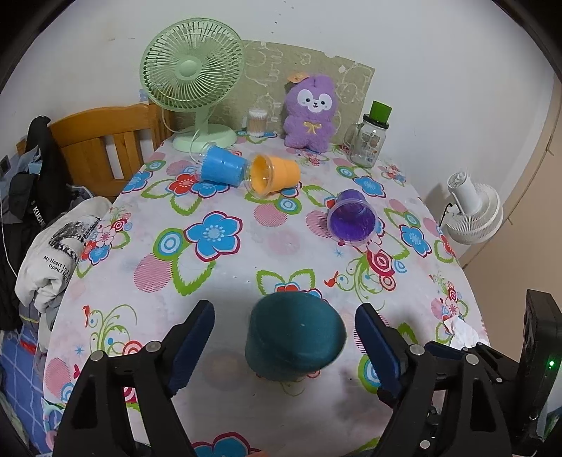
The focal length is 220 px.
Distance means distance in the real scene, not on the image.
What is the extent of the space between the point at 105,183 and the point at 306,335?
926 millimetres

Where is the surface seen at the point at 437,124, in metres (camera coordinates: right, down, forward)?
(0.555, -0.433, 0.535)

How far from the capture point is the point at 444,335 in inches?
9.51

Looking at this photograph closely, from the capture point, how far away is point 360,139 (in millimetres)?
488

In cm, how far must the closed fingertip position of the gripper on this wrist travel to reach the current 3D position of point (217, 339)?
12.4

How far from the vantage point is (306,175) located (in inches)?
17.65

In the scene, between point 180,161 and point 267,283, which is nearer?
point 267,283

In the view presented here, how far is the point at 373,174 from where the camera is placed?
52.0cm

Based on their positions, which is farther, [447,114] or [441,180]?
[441,180]

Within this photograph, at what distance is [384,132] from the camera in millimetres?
461

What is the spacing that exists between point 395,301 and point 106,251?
0.43m

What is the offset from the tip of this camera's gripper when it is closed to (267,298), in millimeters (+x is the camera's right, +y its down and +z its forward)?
(-10, 0, 7)

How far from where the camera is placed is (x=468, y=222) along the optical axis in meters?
0.59

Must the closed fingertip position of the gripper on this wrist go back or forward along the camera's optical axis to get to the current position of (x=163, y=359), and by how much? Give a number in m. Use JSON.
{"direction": "back", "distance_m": 0.065}

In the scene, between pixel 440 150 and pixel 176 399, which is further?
pixel 440 150

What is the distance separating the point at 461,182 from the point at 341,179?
0.51 m

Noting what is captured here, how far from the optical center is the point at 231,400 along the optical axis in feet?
0.55

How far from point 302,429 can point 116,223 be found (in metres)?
0.39

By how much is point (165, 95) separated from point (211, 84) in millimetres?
95

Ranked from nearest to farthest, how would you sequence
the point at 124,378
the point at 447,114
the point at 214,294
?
the point at 124,378 → the point at 214,294 → the point at 447,114

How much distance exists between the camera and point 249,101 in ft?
1.69

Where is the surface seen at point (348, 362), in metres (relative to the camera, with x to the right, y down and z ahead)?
(0.074, 0.132, 0.211)

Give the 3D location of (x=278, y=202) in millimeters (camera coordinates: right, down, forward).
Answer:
(-8, -74, 369)

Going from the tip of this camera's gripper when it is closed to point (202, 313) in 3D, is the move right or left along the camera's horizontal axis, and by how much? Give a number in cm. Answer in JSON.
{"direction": "left", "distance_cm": 3.9}

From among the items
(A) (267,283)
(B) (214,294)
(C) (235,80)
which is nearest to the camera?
(B) (214,294)

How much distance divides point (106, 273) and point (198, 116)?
42.1 centimetres

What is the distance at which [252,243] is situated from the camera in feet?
0.99
